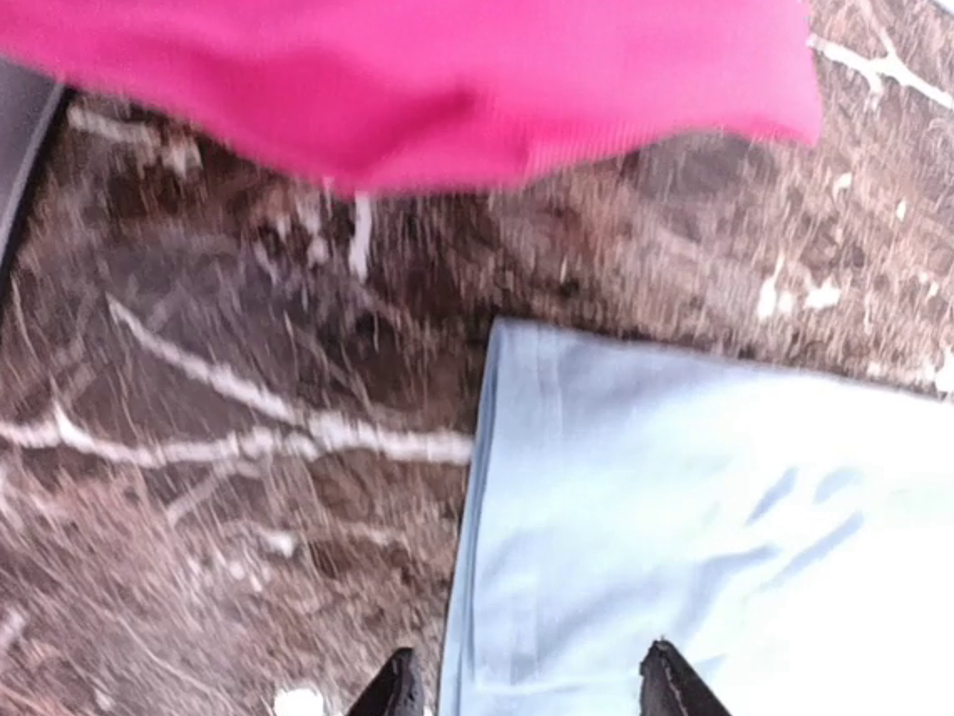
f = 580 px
TCP to the cloth at (849, 549) along tool axis: 9.0 cm
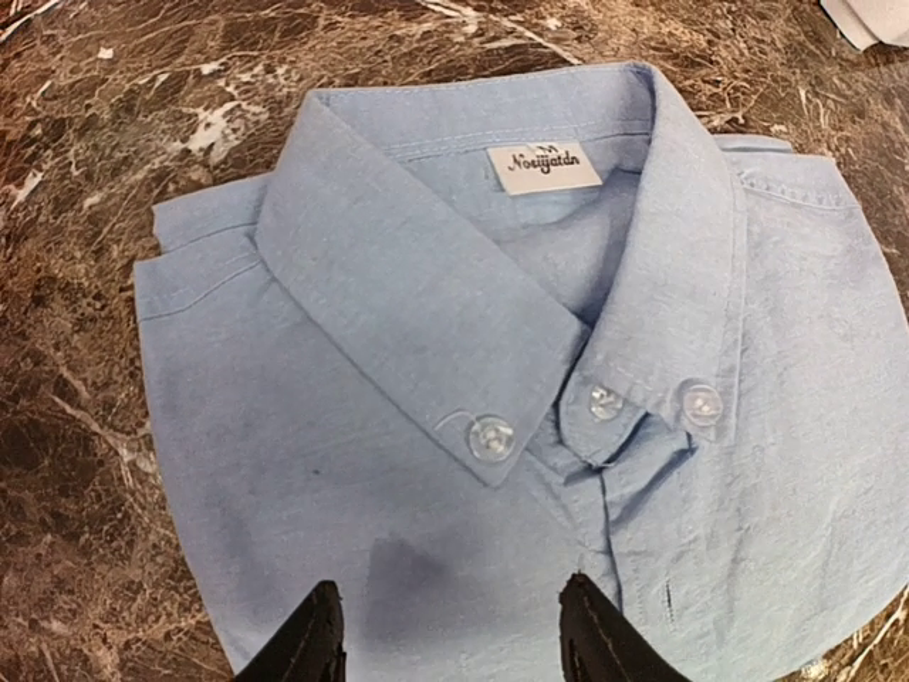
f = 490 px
TCP to the button at (490, 439) along tool axis: 4.0 cm
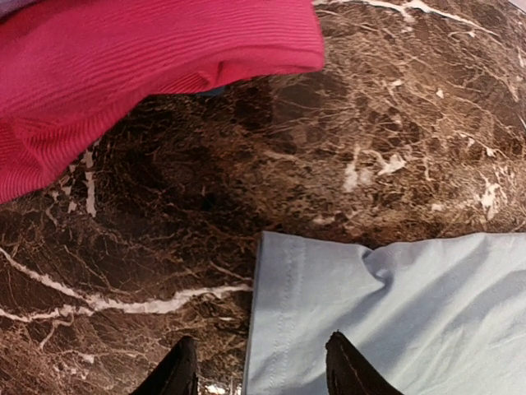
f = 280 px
TCP to the cloth at (431, 310) along tool axis: 3.7 cm
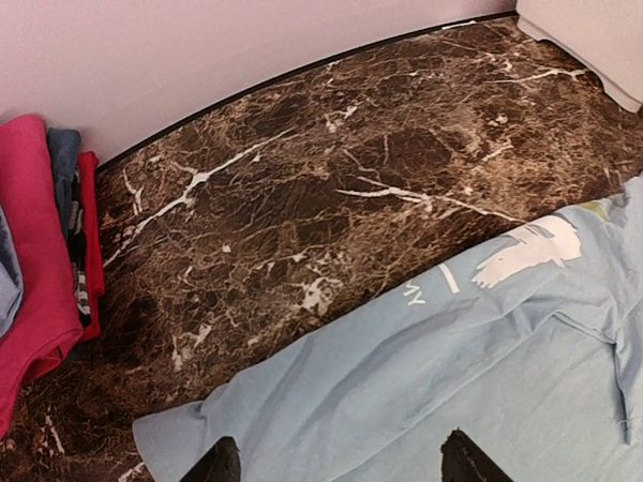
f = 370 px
TCP to the pale blue garment at (553, 359) along tool axis: 12.0 cm
